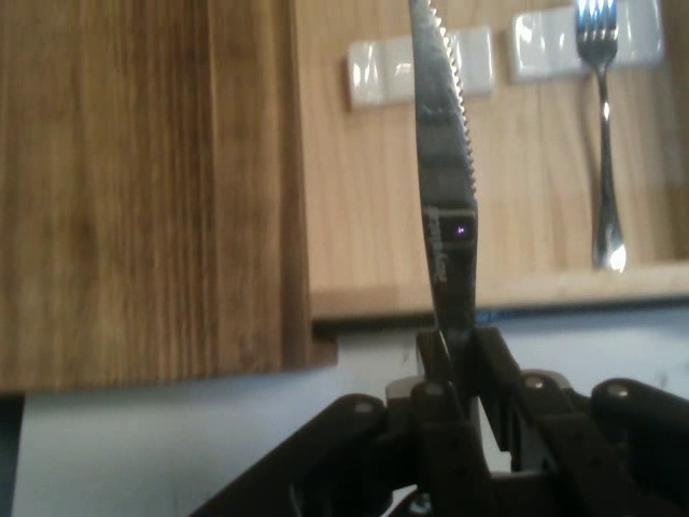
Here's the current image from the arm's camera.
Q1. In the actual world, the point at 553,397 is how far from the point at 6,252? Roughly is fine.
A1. About 349 mm, straight-line.

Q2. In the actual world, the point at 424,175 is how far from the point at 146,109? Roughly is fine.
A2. About 255 mm, straight-line.

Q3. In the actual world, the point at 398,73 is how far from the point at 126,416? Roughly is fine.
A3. About 320 mm, straight-line.

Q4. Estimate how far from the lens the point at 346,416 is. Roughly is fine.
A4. 129 mm from the camera.

